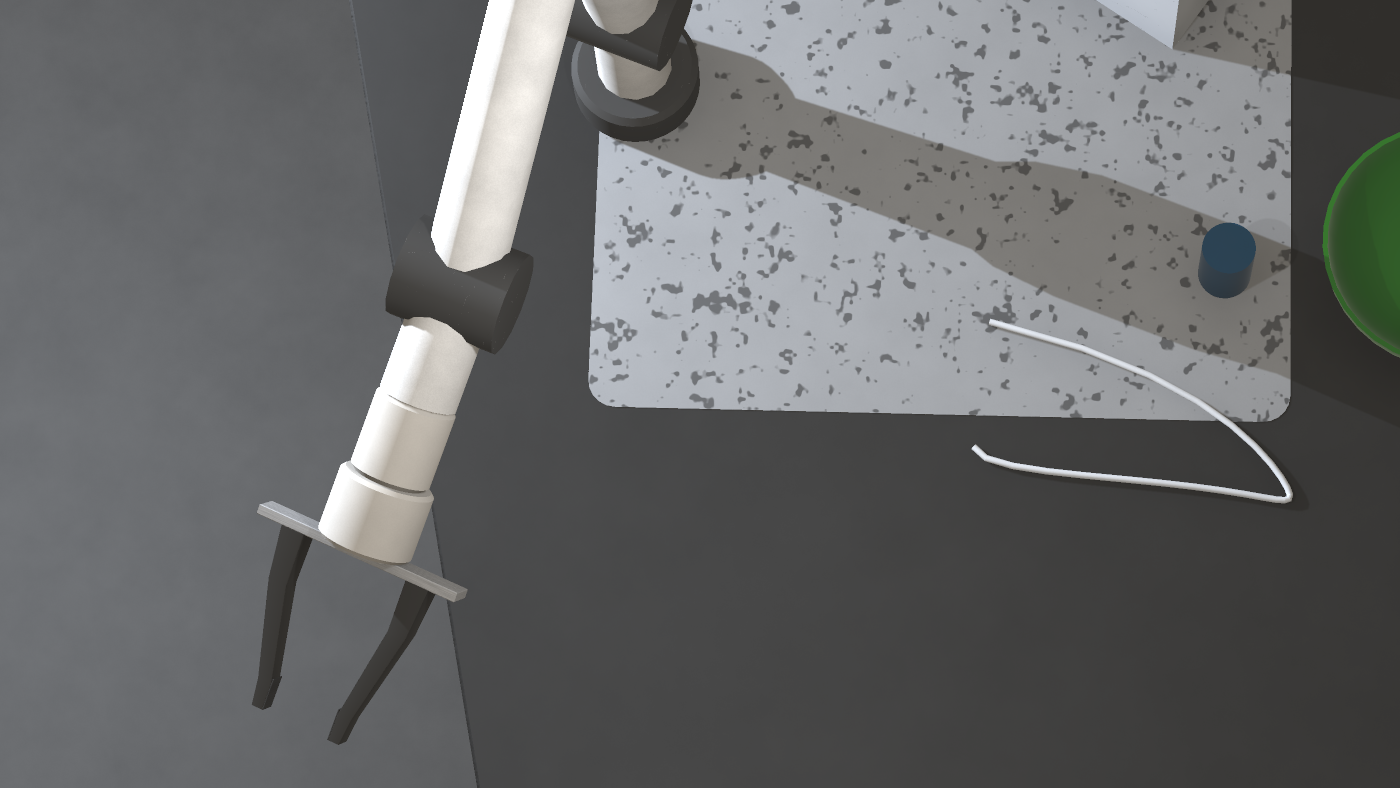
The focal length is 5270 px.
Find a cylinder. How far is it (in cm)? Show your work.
Position in the image: (1226, 260)
Edge pixels: (1200, 256), (1252, 264)
Size in the image = √((1252 - 1200)² + (264 - 256)²) = 53 px
Real size ≈ 3.2 cm
Distance from the camera = focal length × real size / size in the image = 5270 × 3.2 / 53 = 318.2 cm
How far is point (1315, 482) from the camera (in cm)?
319.1
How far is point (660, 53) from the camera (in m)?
3.137
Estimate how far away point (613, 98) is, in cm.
324.4
